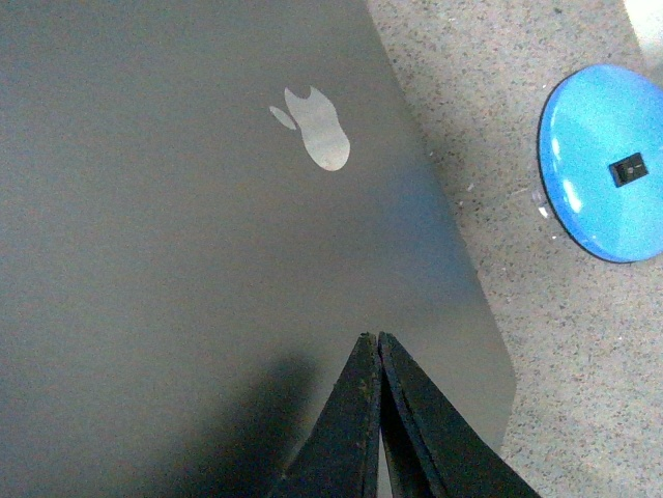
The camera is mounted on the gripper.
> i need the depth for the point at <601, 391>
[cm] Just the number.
26.6
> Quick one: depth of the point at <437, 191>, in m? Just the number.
0.225
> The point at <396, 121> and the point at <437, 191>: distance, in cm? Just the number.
4.3
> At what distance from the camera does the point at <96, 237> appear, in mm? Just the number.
80
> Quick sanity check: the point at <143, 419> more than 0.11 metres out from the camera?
no
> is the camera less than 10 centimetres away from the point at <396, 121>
no
